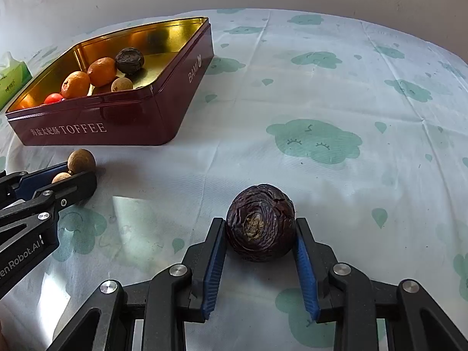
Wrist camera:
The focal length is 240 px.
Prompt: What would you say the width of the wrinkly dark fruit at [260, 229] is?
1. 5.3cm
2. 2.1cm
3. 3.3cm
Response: 3

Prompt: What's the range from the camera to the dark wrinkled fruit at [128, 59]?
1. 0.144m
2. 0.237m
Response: 2

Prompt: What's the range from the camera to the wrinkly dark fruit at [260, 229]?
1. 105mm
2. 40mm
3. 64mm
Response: 1

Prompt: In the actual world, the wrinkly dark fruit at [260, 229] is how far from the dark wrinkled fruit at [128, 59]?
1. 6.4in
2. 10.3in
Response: 2

